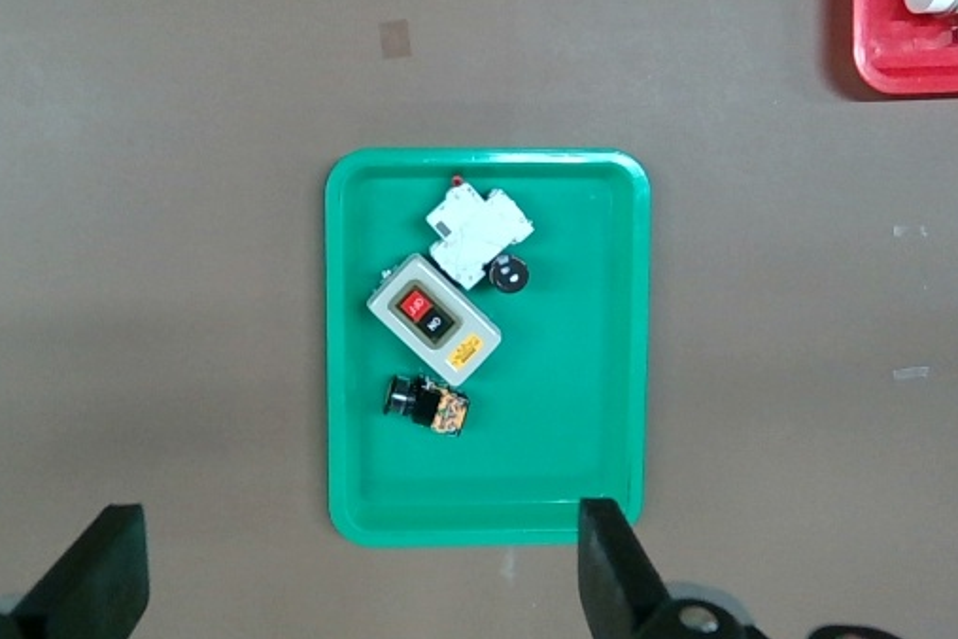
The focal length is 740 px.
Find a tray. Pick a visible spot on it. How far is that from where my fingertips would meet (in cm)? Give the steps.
Where the fingertips would meet: at (366, 515), depth: about 16.4 cm
Tray: at (554, 430), depth: about 63.3 cm
Forward = object depth - fingertip depth = 63.3 - 16.4 = 46.9 cm
Right of the fingertips: about 13.3 cm
Down from the fingertips: about 10.3 cm
Straight-line distance = sqrt(forward^2 + right^2 + down^2) = sqrt(46.9^2 + 13.3^2 + 10.3^2) = 49.8 cm
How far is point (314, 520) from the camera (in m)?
0.635
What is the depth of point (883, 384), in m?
0.645
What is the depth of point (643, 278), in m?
0.602
